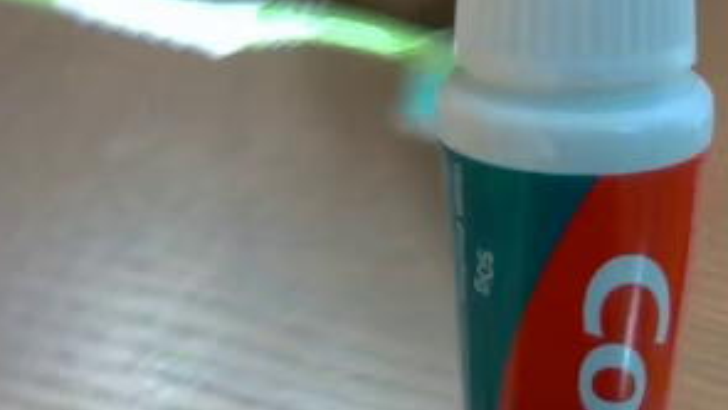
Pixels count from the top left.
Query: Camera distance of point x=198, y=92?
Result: 20.2 centimetres
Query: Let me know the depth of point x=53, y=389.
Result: 21.2 centimetres
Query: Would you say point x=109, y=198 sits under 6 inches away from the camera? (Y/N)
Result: N
